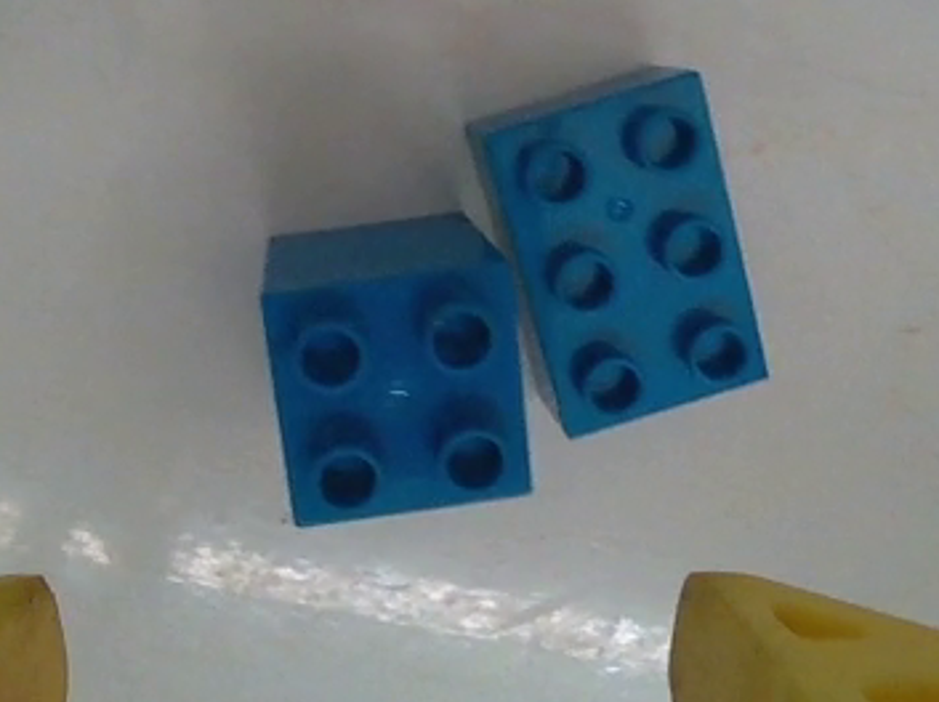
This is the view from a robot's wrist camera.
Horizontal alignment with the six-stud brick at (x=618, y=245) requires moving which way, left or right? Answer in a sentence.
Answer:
Relative to the end effector, the six-stud brick at (x=618, y=245) falls on the right.
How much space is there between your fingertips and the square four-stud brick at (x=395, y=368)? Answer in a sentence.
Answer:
The Euclidean distance from the gripper fingertips to the square four-stud brick at (x=395, y=368) is 4.2 centimeters.
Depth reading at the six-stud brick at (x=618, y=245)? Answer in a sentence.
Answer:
The distance between the lens and the six-stud brick at (x=618, y=245) is 15.0 centimeters.
